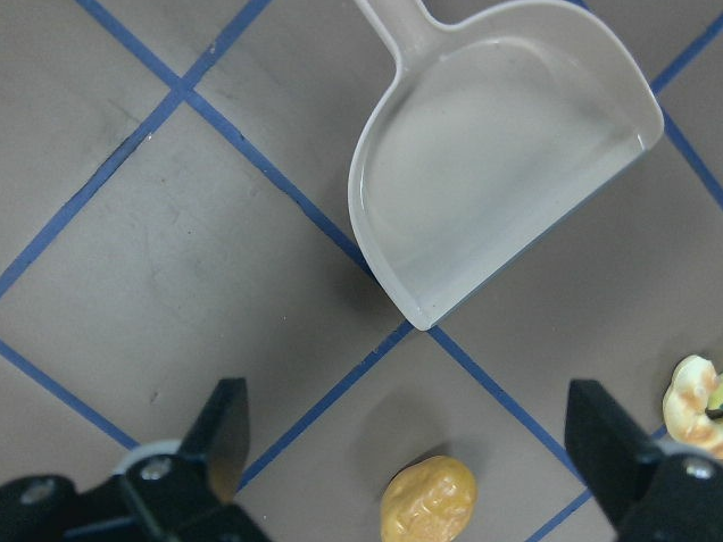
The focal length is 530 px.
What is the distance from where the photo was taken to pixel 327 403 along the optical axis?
1.364 feet

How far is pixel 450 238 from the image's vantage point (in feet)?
1.317

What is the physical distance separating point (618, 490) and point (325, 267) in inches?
11.83

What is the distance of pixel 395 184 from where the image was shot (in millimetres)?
390

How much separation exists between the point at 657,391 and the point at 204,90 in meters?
0.434

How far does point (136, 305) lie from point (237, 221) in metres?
0.097

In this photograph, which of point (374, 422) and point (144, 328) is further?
point (374, 422)

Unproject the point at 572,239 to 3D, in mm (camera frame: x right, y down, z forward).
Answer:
(166, -25, 412)

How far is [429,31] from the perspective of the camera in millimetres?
374

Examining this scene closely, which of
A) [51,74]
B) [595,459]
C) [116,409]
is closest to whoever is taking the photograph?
[595,459]

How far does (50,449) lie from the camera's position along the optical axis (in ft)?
1.318

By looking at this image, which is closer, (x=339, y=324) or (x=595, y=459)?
(x=595, y=459)

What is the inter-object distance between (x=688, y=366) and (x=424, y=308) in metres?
0.233

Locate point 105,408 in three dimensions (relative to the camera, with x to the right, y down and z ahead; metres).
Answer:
(-0.194, 0.104, 0.400)

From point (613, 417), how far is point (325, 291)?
0.293 metres

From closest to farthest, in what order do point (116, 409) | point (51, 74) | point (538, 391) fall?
point (51, 74) → point (116, 409) → point (538, 391)

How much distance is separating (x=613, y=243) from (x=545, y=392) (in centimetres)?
13.2

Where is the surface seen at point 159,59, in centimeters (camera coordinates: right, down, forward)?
(-13.8, -14.5, 36.0)

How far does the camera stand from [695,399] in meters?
0.440

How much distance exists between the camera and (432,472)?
41.4 cm

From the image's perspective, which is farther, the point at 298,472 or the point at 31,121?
the point at 298,472

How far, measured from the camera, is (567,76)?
390 mm

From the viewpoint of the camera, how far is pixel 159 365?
1.306 feet
